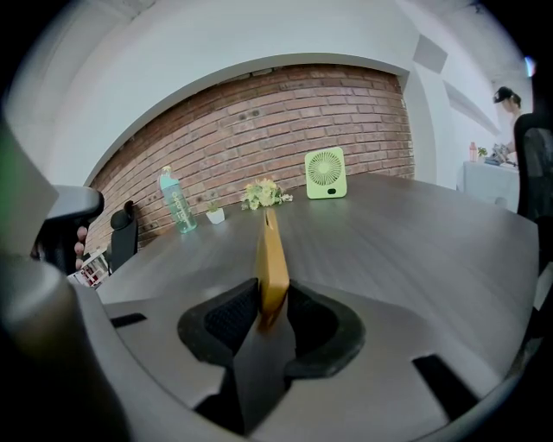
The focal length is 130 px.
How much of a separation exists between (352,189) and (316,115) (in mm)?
468

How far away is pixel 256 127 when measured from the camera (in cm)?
58.6

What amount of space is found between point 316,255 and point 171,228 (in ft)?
2.573

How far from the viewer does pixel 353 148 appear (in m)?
0.633

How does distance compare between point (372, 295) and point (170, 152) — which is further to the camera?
point (170, 152)

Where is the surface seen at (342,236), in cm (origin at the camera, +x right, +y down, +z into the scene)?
(11.1, 3.2, 20.6)

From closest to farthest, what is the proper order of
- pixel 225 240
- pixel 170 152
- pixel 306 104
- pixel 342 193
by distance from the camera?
pixel 225 240 < pixel 342 193 < pixel 306 104 < pixel 170 152

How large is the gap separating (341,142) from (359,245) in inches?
26.93

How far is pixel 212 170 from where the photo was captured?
0.654 meters

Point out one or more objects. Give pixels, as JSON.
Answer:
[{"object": "calculator", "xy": [271, 258]}]

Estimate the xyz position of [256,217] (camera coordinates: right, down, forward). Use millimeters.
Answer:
(-66, -3, 414)

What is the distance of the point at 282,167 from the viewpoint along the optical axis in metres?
0.664

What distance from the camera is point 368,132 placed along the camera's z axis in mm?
596

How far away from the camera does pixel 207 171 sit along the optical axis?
65.4cm

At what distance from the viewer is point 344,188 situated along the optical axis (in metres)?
0.373

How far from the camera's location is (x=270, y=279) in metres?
0.087

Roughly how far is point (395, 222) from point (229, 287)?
0.300 metres

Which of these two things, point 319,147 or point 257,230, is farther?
point 319,147
